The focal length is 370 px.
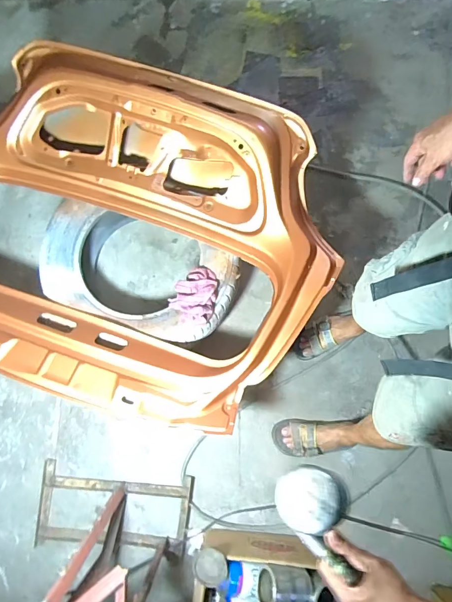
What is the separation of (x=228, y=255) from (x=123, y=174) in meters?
0.386

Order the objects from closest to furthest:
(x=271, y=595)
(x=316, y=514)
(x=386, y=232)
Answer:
(x=316, y=514), (x=271, y=595), (x=386, y=232)

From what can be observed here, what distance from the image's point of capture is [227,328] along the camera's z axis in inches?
50.76

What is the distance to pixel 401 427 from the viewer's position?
2.385ft

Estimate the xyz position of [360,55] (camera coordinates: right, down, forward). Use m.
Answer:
(0.526, -0.964, 1.500)

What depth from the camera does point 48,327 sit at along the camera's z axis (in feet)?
3.374

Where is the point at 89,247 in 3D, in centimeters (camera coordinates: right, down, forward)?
(-49.1, -18.9, 133.9)

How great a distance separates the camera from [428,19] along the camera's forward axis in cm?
155.5

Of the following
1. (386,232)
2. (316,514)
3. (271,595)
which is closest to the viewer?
(316,514)

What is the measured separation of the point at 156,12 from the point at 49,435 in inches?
66.05

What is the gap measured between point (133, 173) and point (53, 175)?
0.250m

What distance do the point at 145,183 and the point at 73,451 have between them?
0.880m

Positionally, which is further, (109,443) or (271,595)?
(109,443)

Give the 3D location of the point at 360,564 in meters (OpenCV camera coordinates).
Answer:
(0.172, 0.340, 0.479)

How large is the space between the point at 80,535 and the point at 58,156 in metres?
1.159

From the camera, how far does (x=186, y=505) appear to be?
1.149m

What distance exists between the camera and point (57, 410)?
1.230 metres

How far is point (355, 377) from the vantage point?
4.096 feet

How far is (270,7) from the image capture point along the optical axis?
155.6 centimetres

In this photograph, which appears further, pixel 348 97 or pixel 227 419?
pixel 348 97

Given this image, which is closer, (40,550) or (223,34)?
(40,550)

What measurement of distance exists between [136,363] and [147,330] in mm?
116

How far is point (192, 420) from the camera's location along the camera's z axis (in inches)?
37.37
